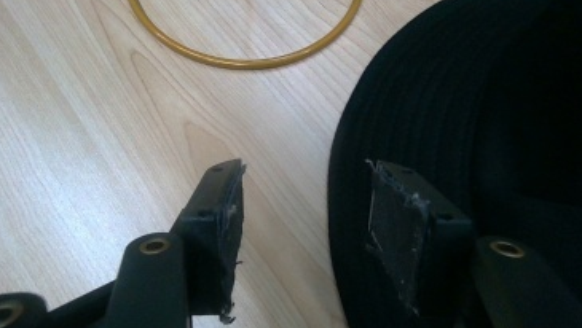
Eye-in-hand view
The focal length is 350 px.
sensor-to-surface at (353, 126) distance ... 19.9 centimeters
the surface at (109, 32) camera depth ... 21.1 centimeters
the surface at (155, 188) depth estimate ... 18.2 centimeters
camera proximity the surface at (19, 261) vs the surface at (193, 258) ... The surface at (193, 258)
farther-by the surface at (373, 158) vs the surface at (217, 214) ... 11.6 centimeters
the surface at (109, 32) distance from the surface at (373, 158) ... 17.8 centimeters
